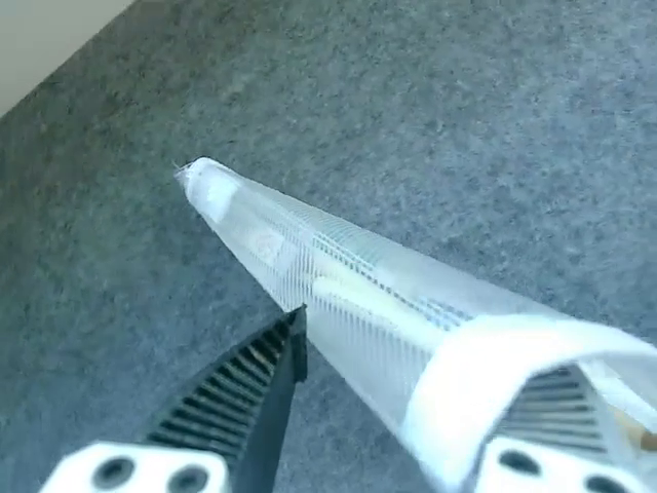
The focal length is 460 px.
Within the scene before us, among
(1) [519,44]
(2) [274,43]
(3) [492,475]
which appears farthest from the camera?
(2) [274,43]

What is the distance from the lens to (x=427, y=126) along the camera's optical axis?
0.309m

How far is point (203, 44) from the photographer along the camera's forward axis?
35.7cm

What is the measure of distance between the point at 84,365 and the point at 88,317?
35mm

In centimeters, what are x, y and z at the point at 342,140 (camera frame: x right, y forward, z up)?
(1.0, 32.2, 7.4)

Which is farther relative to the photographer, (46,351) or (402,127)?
(46,351)

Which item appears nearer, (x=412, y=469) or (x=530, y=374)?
(x=530, y=374)

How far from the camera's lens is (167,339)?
0.335 metres

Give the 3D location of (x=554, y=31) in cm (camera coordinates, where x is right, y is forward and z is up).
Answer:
(14.5, 29.8, 13.8)

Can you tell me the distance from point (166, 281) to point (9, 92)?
0.211m

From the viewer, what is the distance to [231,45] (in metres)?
0.352

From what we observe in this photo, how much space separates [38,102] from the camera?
38.7 cm

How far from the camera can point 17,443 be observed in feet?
1.161

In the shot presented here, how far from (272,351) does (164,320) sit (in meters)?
0.251

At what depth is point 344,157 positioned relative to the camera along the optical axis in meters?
0.321

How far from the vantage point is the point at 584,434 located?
79 mm

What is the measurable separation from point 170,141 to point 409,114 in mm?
179

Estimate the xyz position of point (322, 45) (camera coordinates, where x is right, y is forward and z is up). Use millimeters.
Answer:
(-4, 334, 144)

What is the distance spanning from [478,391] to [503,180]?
0.231 metres

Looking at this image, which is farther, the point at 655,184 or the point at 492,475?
the point at 655,184

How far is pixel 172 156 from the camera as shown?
1.155 feet

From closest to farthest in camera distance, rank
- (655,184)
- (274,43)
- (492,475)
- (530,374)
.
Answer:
1. (492,475)
2. (530,374)
3. (655,184)
4. (274,43)

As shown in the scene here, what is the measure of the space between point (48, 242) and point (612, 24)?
42.9 centimetres
